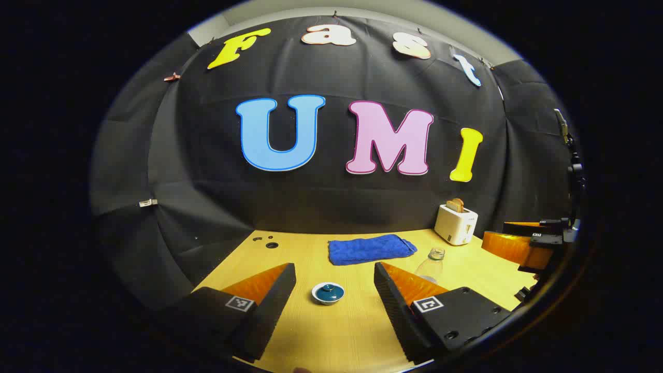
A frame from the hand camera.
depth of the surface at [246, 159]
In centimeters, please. The distance between the lens and the surface at [246, 159] is 58.2 centimeters.
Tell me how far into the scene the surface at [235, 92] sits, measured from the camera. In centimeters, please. The distance between the lens and the surface at [235, 92] is 49.1 centimeters.
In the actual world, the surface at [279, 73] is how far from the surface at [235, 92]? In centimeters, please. Taking depth into account, the surface at [279, 73] and the surface at [235, 92] are 20.3 centimeters apart.
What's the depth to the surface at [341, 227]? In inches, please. Looking through the camera, the surface at [341, 227] is about 30.0 inches away.
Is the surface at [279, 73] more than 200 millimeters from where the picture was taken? Yes.
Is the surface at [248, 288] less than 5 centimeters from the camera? No.
